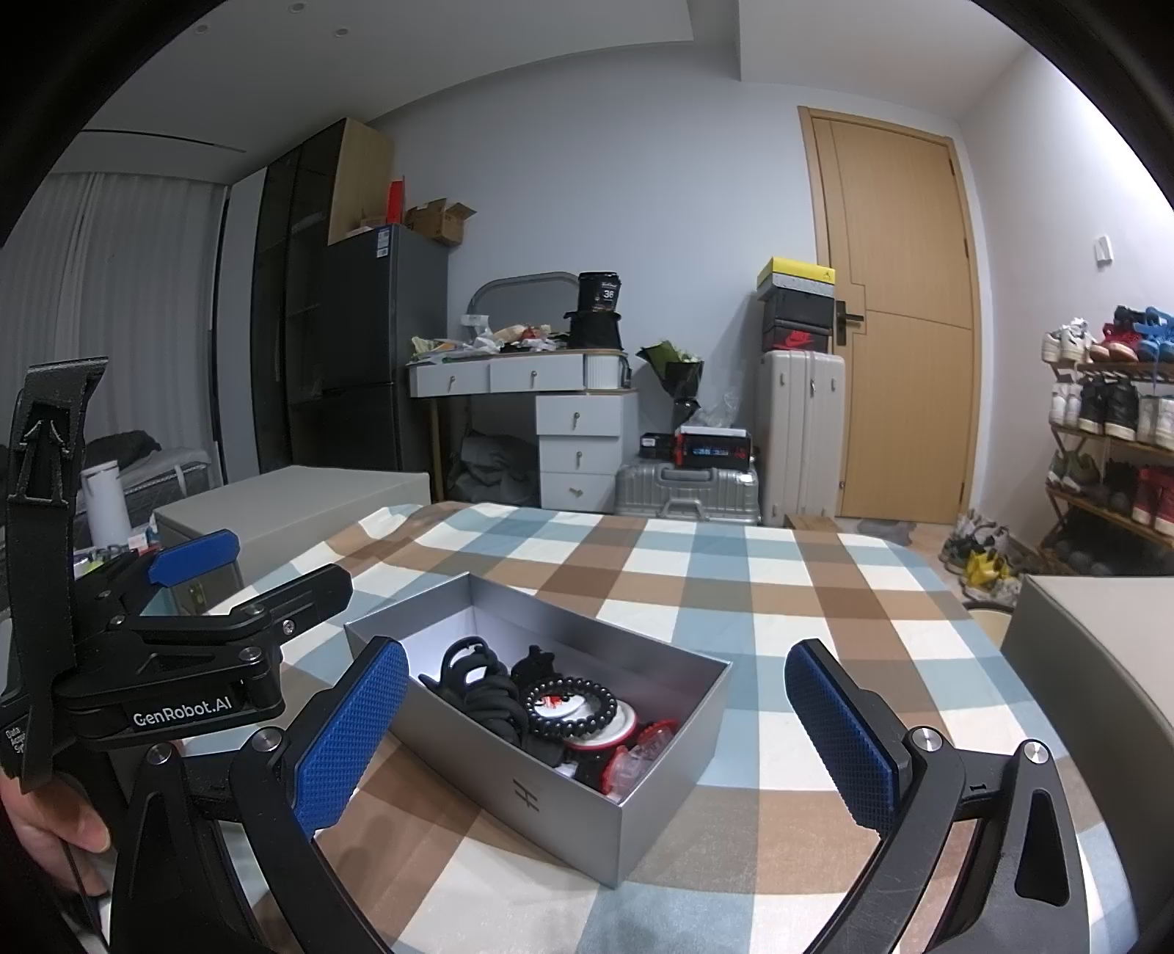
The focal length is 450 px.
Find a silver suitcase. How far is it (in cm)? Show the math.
Position in the image: (650, 488)
Endpoints: (616, 486), (758, 497)
Size in the image = sqrt((758 - 616)**2 + (497 - 486)**2) = 142 px
True size ~ 46.3 cm
Depth = focal length * true size / size in the image = 450 * 46.3 / 142 = 146.7 cm
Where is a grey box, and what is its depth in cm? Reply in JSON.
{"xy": [601, 836], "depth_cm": 12.9}
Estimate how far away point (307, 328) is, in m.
1.944
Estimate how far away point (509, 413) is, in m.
2.199
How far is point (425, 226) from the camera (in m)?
1.903
